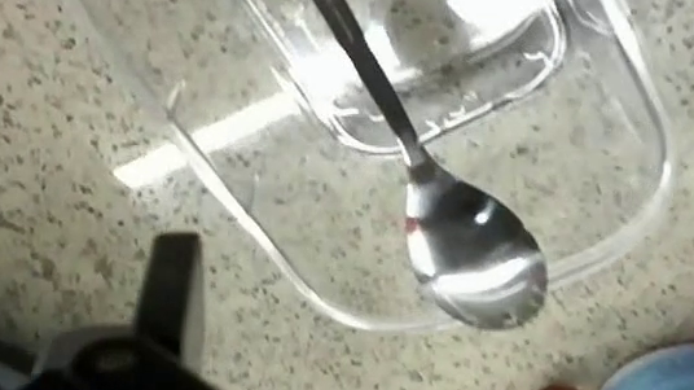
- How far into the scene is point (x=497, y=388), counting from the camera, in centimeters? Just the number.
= 46.3
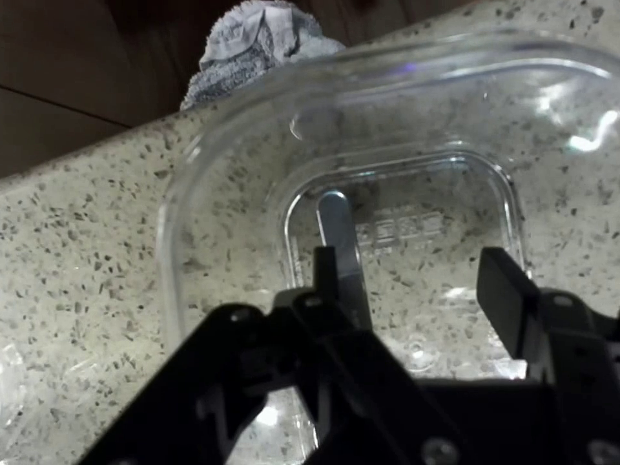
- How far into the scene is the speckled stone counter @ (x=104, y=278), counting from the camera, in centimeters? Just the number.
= 20.2
